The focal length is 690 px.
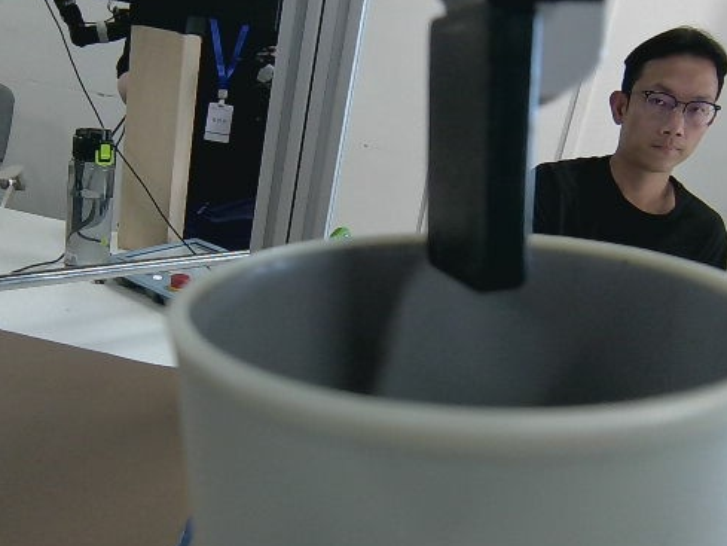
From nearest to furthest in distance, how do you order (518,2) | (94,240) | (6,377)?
1. (518,2)
2. (6,377)
3. (94,240)

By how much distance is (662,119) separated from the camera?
48.16 inches

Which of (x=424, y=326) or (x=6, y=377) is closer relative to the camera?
(x=424, y=326)

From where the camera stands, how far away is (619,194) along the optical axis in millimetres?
1323

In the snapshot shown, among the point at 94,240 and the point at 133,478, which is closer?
the point at 133,478

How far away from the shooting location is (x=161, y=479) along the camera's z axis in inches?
19.31

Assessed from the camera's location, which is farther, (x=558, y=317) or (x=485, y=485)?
(x=558, y=317)

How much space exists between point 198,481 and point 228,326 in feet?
0.108

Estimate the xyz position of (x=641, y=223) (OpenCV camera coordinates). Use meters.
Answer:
(0.530, -0.093, 1.320)

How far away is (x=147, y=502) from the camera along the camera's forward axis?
0.465 m

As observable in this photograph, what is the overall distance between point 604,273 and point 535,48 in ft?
0.149

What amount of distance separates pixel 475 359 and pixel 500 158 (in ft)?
0.128

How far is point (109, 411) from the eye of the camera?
56.1 centimetres

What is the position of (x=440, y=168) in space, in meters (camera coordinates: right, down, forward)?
(0.017, -0.022, 0.149)

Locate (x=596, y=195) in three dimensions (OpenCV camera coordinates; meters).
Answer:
(0.450, -0.149, 1.334)

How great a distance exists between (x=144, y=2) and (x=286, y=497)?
120.4 cm

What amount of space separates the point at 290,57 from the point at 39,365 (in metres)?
0.350

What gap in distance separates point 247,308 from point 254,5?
111.4 cm

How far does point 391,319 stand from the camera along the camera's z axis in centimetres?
13.4

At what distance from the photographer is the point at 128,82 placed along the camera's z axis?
3.884ft

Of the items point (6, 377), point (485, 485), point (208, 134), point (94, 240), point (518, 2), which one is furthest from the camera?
point (208, 134)

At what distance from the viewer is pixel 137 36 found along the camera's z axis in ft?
3.808

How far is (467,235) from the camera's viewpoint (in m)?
0.140
